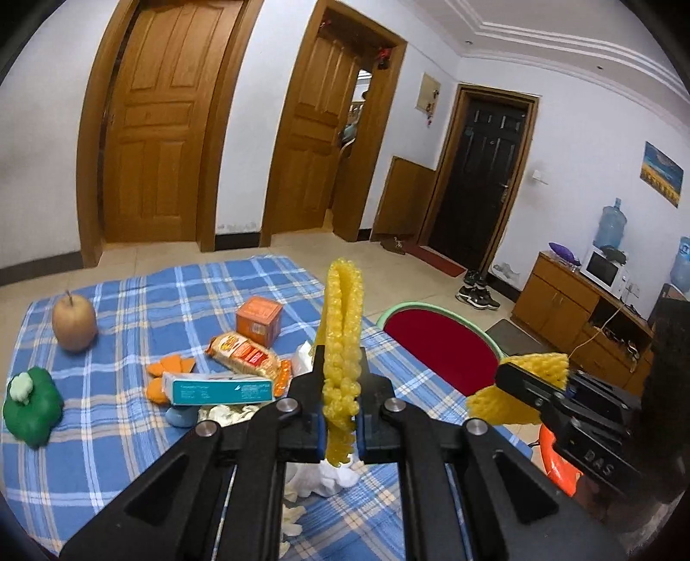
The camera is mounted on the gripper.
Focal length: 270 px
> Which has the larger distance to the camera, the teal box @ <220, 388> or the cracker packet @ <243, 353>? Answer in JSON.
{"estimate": "cracker packet"}
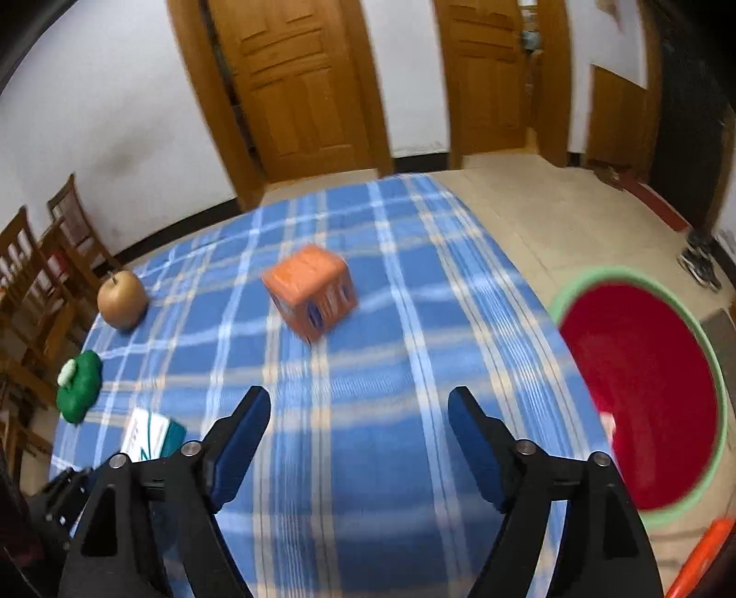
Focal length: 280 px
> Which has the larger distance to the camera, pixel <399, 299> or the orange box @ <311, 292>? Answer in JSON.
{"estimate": "pixel <399, 299>"}
